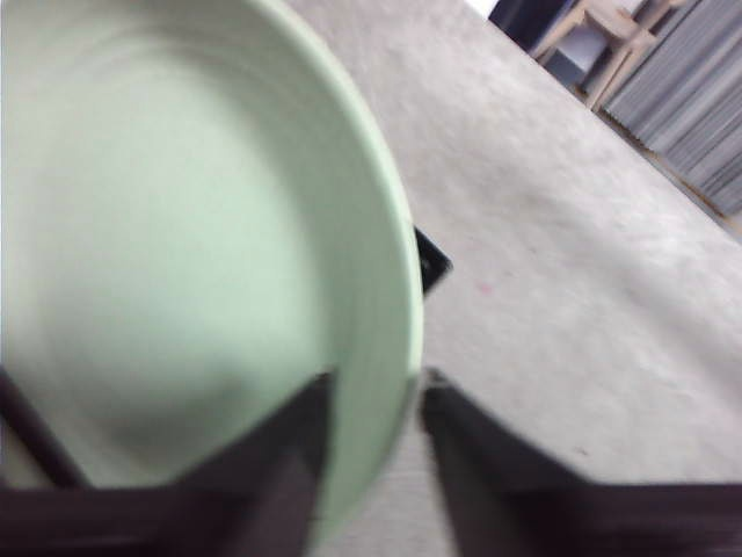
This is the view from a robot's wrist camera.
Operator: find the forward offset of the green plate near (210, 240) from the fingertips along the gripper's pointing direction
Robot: I'd say 77 millimeters.
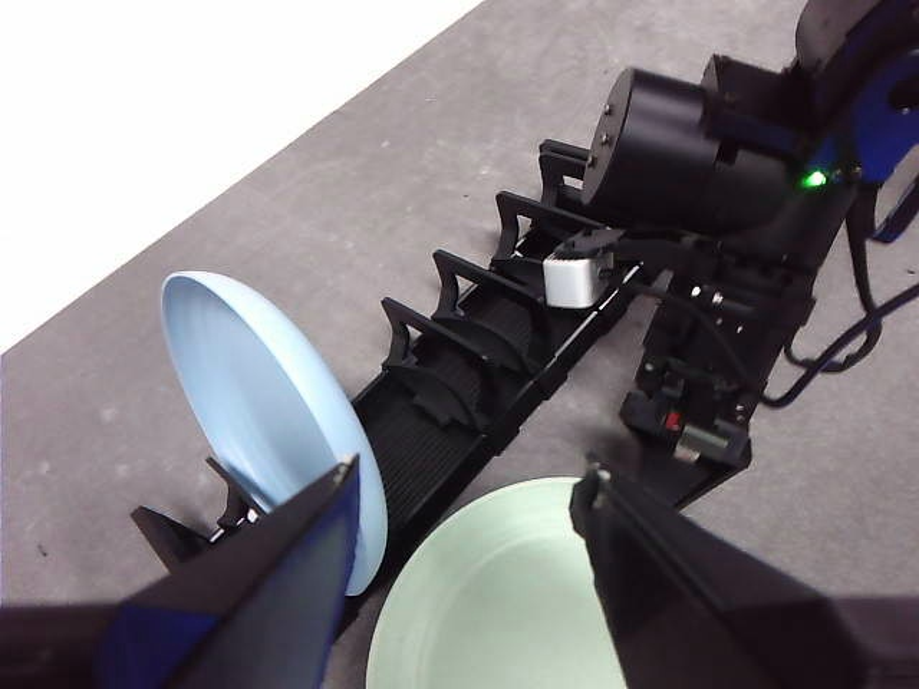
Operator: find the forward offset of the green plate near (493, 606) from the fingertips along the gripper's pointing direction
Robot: I'd say 187 millimeters.
